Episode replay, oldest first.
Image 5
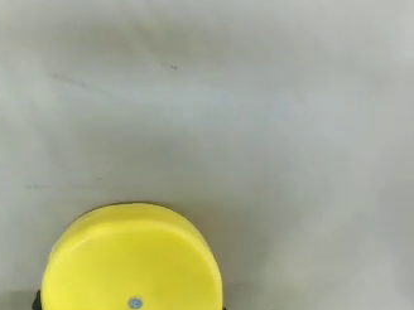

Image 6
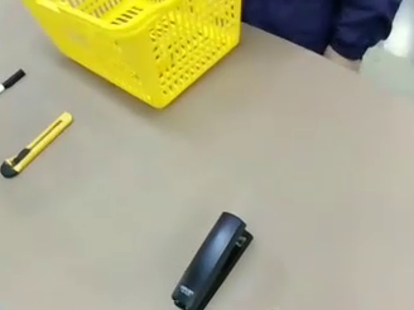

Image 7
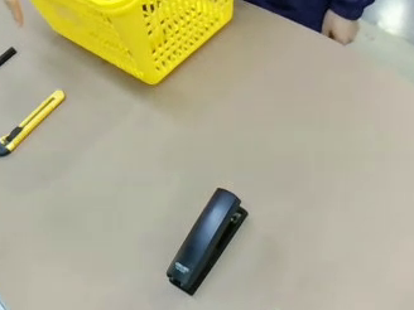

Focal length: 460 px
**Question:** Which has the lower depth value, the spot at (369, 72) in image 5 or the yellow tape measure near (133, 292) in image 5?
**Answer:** I'd say the yellow tape measure near (133, 292) in image 5.

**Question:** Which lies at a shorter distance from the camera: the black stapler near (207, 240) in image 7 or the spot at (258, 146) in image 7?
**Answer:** The black stapler near (207, 240) in image 7.

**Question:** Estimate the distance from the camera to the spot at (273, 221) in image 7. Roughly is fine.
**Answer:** Estimated at 533 millimeters.

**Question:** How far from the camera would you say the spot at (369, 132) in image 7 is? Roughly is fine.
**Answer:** The camera is 581 millimeters from the spot at (369, 132) in image 7.

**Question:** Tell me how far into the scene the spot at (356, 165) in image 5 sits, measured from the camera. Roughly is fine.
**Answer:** 165 millimeters or so.

